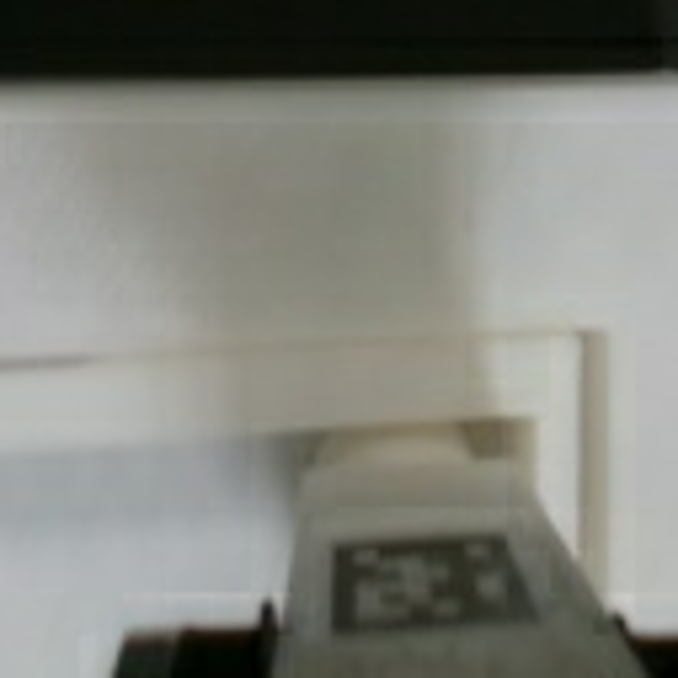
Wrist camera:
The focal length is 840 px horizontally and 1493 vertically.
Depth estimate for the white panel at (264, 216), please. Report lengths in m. 0.118
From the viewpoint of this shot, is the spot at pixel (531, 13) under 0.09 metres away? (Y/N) N
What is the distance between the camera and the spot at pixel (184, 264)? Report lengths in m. 0.118
